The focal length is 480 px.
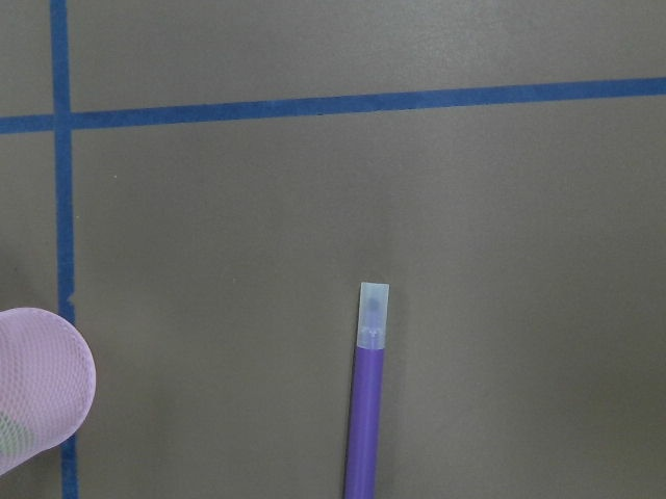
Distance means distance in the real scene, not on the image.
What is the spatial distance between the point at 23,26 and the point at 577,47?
0.322 m

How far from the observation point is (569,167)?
27.0cm

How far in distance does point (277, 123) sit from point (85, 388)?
183 mm

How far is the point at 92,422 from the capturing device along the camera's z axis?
0.275 metres

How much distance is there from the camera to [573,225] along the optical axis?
0.882 ft

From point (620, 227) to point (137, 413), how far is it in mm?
293

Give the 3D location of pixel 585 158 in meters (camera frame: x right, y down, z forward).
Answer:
(0.142, -0.050, 0.269)

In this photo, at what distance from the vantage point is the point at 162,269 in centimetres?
27.6

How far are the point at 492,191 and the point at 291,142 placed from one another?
0.117m

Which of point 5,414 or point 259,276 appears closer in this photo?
point 5,414

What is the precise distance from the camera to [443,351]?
0.270 m

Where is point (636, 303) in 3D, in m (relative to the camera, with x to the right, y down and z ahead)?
(0.169, 0.031, 0.267)

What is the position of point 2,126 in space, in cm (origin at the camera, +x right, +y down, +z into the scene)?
(-19.5, -7.2, 28.1)

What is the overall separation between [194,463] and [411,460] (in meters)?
0.123

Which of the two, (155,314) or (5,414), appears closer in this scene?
(5,414)

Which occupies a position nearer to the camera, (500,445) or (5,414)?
(5,414)

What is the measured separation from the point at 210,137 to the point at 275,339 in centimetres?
12.2

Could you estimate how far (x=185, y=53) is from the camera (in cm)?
27.9

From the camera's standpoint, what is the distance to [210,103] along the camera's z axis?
0.277m

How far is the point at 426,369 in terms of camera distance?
270 millimetres

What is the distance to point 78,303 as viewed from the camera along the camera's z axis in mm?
277
